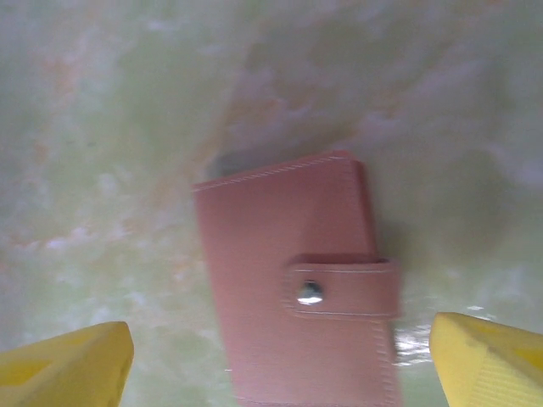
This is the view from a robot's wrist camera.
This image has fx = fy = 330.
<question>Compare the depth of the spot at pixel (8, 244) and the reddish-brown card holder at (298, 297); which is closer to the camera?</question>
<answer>the reddish-brown card holder at (298, 297)</answer>
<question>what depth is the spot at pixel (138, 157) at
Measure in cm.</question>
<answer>17.6 centimeters</answer>
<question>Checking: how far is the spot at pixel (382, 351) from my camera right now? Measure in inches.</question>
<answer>5.0 inches</answer>
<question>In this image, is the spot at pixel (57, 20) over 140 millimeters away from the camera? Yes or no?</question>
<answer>yes</answer>
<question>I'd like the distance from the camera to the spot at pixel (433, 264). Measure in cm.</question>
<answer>13.3 centimeters</answer>
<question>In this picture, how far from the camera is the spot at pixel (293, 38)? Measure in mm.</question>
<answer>142 millimeters</answer>
